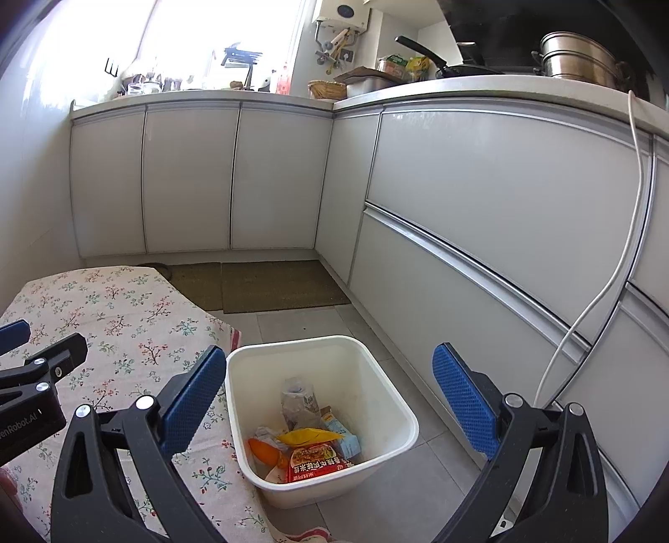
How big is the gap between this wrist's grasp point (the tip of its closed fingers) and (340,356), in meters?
0.312

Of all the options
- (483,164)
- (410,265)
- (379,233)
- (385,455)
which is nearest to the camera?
(385,455)

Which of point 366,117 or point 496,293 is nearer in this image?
point 496,293

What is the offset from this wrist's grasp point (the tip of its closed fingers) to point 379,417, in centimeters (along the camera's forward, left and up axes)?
(22.4, -7.7, -18.1)

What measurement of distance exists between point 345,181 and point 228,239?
0.565 m

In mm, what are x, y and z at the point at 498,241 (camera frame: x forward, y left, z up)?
(380, -298, 64)

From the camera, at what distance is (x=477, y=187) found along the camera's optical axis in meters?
0.410

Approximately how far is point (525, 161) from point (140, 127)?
120.4cm

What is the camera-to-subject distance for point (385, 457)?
234mm

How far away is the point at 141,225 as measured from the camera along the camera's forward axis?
875 mm

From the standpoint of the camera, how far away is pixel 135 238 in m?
0.888

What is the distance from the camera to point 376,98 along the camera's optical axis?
63.8 centimetres

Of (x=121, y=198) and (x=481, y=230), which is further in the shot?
(x=121, y=198)

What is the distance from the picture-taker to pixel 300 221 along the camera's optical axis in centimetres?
115.1

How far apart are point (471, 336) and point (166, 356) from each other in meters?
0.536

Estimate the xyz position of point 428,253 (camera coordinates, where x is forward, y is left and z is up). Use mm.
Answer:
(553, -225, 54)

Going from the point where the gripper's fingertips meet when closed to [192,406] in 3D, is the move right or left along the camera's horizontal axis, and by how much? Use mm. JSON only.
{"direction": "left", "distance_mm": 49}

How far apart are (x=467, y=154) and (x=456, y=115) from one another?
9.8 cm

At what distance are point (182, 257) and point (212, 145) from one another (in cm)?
51.7

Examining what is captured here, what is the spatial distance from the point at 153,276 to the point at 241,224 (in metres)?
0.619

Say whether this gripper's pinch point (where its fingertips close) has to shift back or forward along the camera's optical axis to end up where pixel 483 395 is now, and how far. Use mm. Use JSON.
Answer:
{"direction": "back", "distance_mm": 61}

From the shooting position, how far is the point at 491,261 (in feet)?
1.306

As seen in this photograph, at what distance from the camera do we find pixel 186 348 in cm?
33.8

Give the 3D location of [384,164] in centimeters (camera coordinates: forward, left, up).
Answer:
(68.4, -16.0, 32.5)

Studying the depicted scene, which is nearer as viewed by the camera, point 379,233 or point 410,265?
point 410,265

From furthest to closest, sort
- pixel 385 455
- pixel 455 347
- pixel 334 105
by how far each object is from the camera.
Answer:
pixel 334 105, pixel 455 347, pixel 385 455

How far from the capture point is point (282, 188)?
1.048 metres
